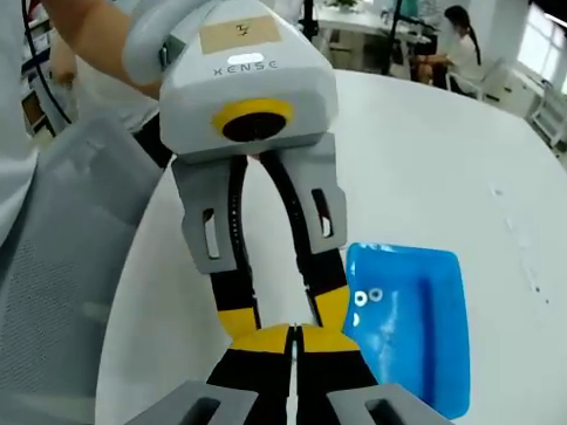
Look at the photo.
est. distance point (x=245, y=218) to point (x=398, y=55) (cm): 229.2
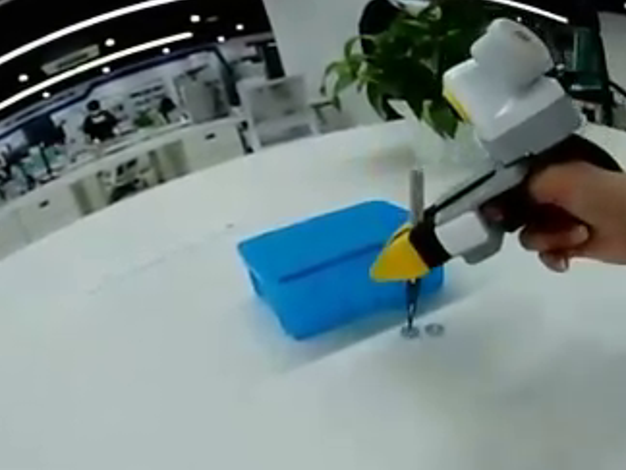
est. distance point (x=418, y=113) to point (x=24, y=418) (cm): 74.1
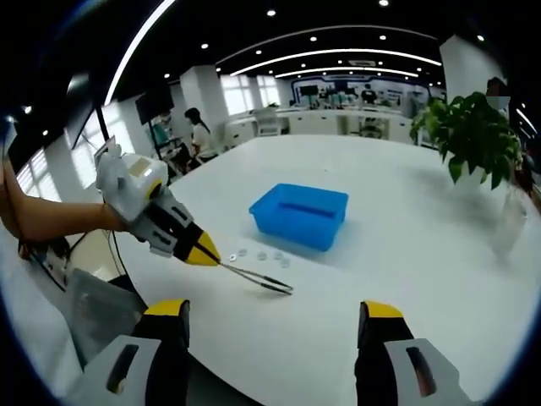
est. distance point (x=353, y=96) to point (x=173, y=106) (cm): 494.6
